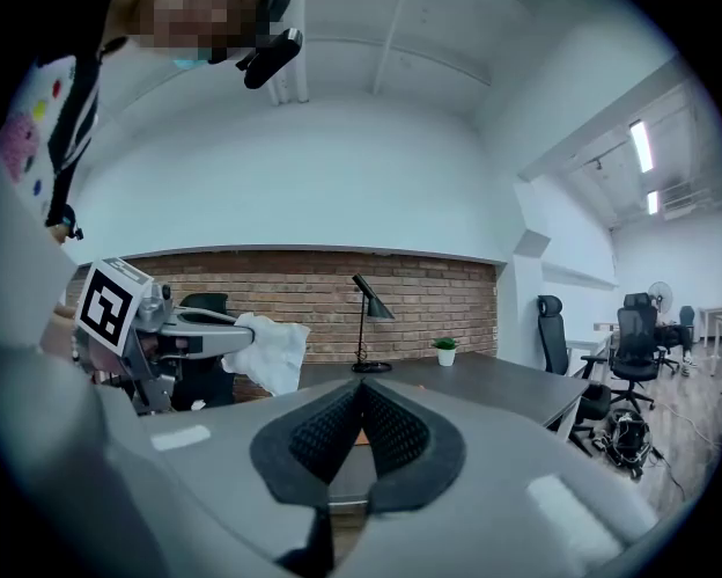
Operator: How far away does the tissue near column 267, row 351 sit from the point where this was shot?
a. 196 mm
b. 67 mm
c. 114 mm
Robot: a.
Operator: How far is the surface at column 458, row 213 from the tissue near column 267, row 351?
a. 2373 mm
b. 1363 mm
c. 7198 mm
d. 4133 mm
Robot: b.
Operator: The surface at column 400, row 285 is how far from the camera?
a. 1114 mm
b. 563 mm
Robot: a.
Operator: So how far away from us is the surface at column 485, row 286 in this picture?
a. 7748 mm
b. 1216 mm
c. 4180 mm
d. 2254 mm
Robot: b.
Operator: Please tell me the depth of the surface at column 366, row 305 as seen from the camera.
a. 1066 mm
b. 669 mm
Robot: a.
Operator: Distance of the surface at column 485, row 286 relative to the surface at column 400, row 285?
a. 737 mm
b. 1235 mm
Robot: a.
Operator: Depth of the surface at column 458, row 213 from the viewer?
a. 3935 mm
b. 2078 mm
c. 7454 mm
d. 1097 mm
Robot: d.
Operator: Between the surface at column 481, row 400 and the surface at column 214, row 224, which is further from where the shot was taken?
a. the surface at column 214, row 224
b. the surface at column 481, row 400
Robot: a.
